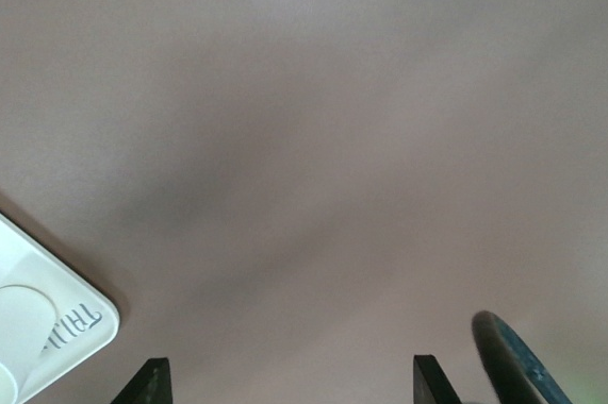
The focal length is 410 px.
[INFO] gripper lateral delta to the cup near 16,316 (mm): 229 left
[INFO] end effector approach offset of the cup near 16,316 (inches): 6
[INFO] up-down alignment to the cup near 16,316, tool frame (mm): 42 down
